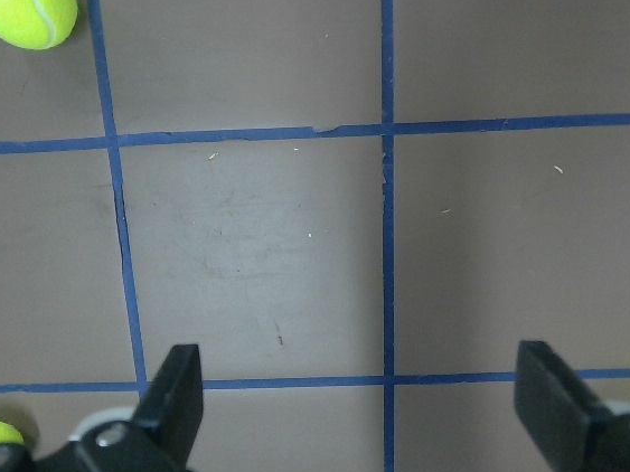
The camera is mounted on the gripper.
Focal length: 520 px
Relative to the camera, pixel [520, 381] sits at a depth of 14.2 centimeters.
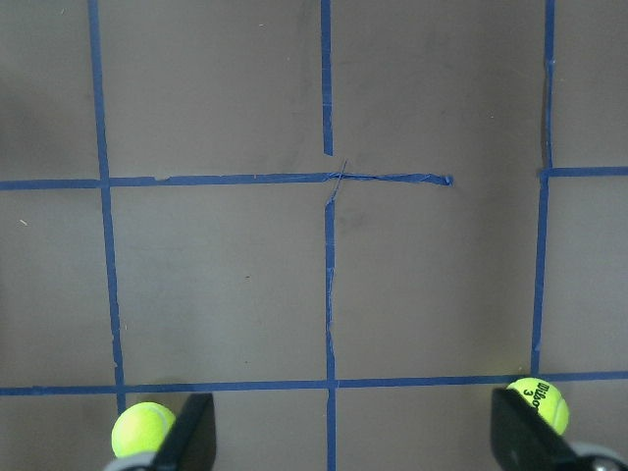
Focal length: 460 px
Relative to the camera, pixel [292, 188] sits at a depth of 49.8 centimeters.
